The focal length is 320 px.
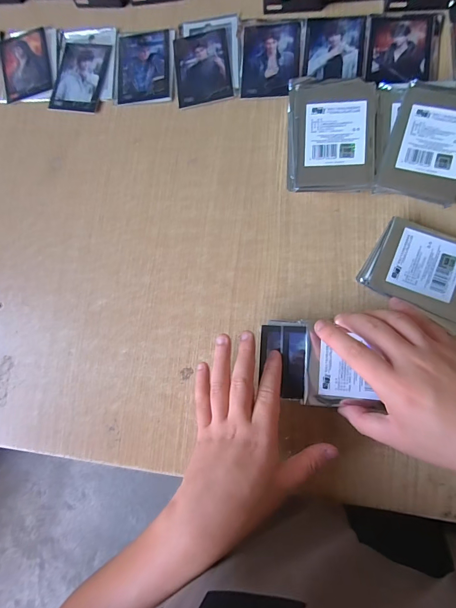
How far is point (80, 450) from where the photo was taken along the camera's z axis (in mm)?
368

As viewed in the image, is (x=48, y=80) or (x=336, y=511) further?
(x=48, y=80)

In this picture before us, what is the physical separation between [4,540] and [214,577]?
1.307 meters

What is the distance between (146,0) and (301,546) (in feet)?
2.095

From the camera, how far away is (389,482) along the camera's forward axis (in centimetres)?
31.9

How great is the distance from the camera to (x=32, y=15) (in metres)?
0.453

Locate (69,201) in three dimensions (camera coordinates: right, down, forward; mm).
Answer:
(-202, -131, 410)

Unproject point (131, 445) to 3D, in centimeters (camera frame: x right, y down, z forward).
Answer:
(-10.8, 15.8, 36.0)

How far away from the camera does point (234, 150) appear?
1.274 feet

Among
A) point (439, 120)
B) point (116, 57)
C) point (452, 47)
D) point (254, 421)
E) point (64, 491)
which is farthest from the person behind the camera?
point (64, 491)

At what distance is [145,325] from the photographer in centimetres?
37.5

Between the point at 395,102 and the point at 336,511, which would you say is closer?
the point at 336,511

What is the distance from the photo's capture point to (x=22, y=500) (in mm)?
1101

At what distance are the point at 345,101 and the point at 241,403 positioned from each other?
32.1cm

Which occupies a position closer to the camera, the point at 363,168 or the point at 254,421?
the point at 254,421

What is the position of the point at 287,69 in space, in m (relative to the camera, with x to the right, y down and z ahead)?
(0.071, -0.284, 0.390)

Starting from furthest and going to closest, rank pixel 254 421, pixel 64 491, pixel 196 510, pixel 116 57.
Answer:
pixel 64 491, pixel 116 57, pixel 254 421, pixel 196 510

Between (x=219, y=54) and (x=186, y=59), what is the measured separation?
1.72 inches

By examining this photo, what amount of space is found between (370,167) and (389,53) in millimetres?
157

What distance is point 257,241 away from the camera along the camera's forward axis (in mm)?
372

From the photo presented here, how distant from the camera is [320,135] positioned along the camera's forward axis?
1.109 ft

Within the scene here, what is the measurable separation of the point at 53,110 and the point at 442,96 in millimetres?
459

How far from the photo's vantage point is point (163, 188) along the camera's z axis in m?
0.394
